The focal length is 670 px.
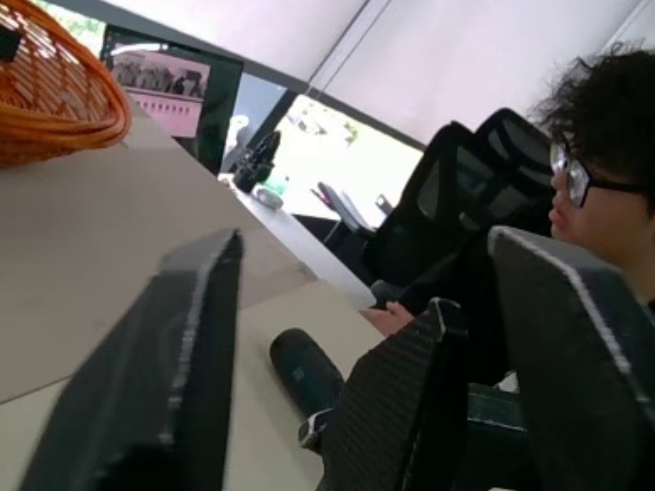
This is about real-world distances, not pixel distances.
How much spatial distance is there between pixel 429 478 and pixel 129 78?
0.874 m

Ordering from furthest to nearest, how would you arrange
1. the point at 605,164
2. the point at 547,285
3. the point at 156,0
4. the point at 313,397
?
the point at 156,0
the point at 605,164
the point at 313,397
the point at 547,285

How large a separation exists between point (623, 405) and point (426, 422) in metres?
0.038

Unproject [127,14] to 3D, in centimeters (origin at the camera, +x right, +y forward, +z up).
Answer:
(-28.3, 91.6, 32.6)

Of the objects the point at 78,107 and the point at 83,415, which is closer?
the point at 83,415

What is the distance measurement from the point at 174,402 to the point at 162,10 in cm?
99.0

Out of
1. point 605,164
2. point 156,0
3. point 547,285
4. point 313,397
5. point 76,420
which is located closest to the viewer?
point 76,420

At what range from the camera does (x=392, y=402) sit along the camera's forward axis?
10.9cm

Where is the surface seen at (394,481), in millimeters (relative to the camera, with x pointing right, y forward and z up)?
(10, 102, -35)

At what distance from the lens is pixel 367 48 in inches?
51.69

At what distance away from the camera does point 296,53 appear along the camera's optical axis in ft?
3.963

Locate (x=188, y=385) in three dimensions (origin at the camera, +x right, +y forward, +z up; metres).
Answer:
(-0.014, 0.067, -0.014)

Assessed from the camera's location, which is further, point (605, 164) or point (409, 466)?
point (605, 164)

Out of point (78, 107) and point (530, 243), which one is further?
point (78, 107)

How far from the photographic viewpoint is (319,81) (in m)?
1.300

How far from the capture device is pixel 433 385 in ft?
0.328

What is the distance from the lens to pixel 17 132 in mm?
419

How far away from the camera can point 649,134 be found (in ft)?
2.286

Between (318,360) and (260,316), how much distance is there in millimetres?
82

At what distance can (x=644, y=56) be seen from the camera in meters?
0.725

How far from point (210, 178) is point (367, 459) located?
69.6 cm

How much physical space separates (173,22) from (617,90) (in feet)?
2.067

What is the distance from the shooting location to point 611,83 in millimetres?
725
